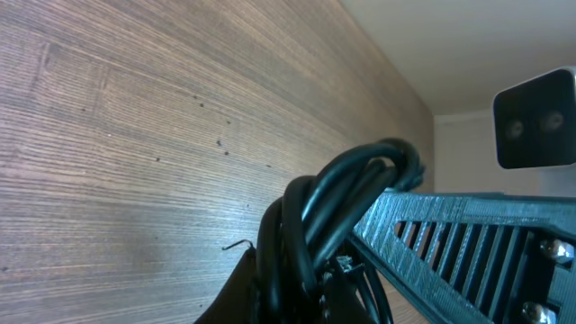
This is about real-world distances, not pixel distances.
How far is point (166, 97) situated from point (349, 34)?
391mm

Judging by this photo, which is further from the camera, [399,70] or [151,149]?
[399,70]

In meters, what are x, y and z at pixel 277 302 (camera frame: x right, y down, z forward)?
(-0.003, 0.037, 0.076)

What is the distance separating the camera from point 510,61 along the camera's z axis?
0.63m

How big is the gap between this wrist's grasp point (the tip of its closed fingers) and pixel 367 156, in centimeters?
5.0

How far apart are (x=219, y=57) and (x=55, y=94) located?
153mm

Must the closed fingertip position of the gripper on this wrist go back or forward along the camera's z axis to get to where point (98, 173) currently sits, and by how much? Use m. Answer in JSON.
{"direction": "forward", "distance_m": 0.120}

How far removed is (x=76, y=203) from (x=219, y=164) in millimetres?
126

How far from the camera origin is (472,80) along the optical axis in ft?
2.37

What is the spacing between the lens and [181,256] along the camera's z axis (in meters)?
0.26

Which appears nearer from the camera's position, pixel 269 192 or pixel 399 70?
pixel 269 192

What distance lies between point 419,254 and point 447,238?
0.036 feet

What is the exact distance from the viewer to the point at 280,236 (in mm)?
89

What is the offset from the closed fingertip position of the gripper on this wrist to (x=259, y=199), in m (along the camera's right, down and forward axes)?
(-0.032, 0.008, 0.243)

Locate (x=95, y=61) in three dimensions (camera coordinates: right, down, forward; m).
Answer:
(-0.146, -0.076, 0.218)

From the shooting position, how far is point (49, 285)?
0.622 ft

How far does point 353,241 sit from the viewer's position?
0.11m

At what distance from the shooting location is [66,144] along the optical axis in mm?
201

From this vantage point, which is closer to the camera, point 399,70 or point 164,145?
point 164,145

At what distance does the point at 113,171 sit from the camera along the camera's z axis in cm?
22.3

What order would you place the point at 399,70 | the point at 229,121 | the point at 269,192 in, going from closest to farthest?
the point at 229,121, the point at 269,192, the point at 399,70

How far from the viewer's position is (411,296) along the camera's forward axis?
0.326 ft

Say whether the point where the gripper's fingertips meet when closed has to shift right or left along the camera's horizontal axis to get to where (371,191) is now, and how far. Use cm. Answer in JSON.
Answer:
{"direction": "right", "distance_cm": 3.0}

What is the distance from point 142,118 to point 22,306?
14.7 cm

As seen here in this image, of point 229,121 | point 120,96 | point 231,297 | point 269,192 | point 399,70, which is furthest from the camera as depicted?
point 399,70

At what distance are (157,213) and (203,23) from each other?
0.629 feet

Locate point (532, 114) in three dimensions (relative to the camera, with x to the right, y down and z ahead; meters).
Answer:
(0.115, -0.023, 0.137)
